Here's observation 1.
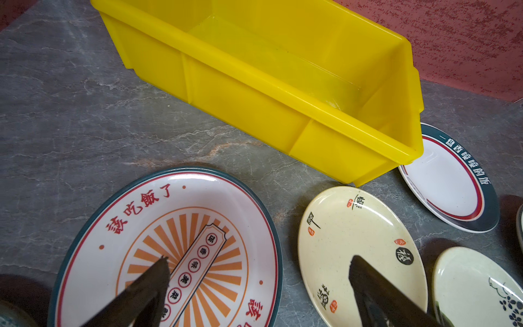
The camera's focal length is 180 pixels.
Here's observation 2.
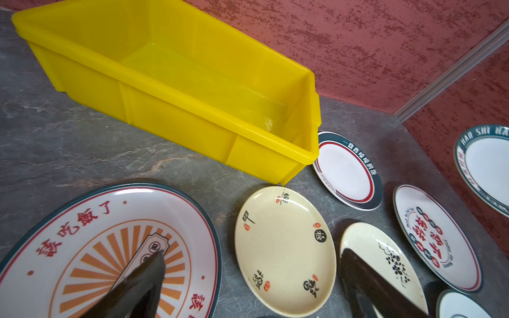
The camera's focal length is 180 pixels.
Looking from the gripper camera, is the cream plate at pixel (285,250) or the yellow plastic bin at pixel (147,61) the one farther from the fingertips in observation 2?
yellow plastic bin

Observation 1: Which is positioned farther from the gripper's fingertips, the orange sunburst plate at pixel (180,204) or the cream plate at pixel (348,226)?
cream plate

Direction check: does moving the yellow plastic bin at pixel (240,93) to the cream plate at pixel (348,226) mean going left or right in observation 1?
right

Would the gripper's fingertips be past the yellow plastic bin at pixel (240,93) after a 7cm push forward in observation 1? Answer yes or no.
no

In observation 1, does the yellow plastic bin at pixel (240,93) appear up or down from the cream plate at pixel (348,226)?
up

